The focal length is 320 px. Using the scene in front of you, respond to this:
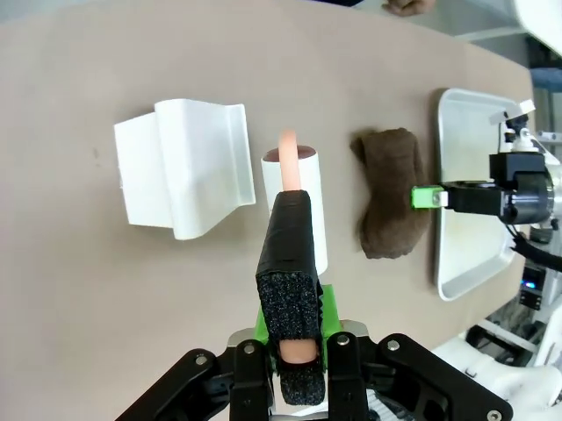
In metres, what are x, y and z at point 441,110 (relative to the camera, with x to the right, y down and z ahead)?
(0.233, -0.175, 0.419)

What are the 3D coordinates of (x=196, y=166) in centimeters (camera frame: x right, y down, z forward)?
(-7.1, -4.7, 23.8)

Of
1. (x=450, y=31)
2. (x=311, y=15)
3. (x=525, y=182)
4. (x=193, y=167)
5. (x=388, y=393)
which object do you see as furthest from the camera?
(x=450, y=31)

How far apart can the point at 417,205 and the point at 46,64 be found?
433mm

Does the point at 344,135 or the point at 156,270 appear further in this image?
the point at 344,135

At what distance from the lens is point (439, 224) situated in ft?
1.580

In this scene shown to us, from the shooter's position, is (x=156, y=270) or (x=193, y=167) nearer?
(x=193, y=167)

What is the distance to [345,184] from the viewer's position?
1.318 ft

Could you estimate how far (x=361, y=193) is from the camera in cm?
41.4

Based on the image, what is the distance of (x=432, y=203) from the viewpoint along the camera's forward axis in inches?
12.89

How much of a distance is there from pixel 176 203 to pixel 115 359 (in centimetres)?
23.7

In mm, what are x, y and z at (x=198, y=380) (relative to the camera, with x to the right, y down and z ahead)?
(-30, 52, 96)

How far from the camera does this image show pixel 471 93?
444 mm

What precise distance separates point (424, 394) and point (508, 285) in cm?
81.4

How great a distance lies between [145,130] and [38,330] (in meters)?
0.268

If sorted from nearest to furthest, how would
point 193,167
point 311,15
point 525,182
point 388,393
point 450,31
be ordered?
point 388,393, point 193,167, point 525,182, point 311,15, point 450,31

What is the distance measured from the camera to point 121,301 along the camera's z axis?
1.038 ft

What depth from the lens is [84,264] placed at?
0.291 metres

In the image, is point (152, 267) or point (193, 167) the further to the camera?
point (152, 267)

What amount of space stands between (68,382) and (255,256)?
303mm

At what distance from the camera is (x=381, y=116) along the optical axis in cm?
40.3

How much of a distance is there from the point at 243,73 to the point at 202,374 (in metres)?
0.311

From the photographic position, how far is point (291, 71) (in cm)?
33.9
